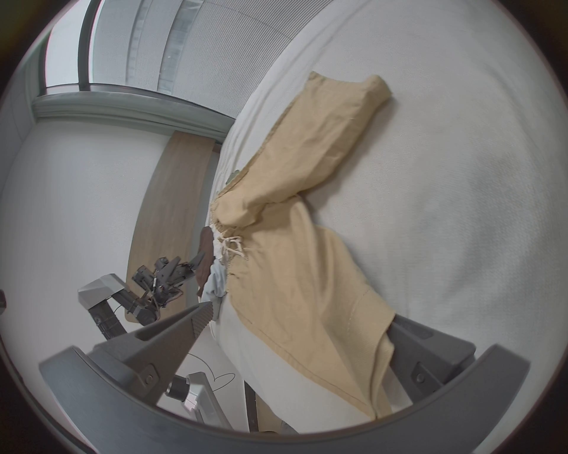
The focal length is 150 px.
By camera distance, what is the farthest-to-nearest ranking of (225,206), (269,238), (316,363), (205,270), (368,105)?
(205,270) > (225,206) > (269,238) > (316,363) > (368,105)

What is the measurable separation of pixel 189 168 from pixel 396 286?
1.348m

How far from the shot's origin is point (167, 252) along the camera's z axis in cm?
82.0

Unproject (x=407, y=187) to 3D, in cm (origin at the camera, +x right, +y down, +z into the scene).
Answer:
(10.2, -3.3, 10.2)

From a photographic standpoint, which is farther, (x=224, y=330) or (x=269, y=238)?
(x=224, y=330)

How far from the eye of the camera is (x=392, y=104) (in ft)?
0.363

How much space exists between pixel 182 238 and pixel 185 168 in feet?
1.832

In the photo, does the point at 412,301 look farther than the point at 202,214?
No

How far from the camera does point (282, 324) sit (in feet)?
0.665

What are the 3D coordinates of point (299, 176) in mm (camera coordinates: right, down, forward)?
(19, -58, 172)

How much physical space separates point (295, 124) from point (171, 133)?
4.720 ft

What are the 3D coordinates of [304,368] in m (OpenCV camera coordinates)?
(0.027, 0.177, 0.149)

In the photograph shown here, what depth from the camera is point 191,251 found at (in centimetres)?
92.2

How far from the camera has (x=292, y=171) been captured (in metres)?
0.179

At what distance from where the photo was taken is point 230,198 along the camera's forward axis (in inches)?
16.34

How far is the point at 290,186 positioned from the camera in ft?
0.602

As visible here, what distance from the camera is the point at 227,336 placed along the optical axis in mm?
397

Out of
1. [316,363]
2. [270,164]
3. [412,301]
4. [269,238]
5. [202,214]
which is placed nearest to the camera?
[412,301]

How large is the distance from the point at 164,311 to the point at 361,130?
1154mm

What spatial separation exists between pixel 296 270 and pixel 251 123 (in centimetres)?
58.1

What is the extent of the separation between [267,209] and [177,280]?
1.047ft

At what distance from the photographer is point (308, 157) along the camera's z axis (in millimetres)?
163

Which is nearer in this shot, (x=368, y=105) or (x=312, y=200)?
(x=368, y=105)
